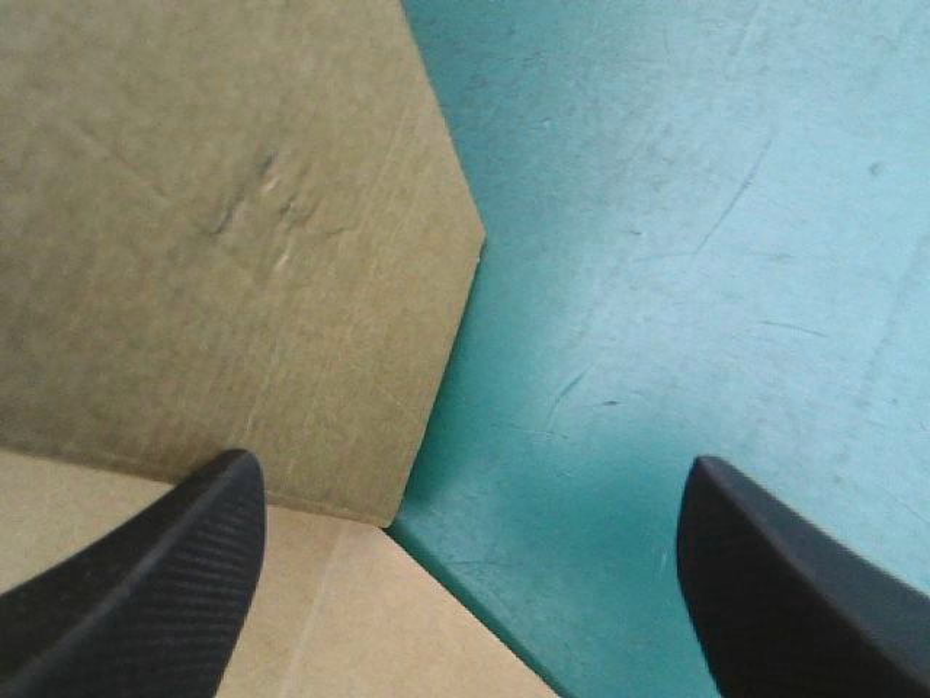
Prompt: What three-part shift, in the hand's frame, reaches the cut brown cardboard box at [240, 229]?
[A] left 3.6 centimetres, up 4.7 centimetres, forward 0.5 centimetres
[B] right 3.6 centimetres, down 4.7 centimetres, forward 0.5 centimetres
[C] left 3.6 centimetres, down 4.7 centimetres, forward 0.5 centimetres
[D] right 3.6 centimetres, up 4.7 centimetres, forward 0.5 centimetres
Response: A

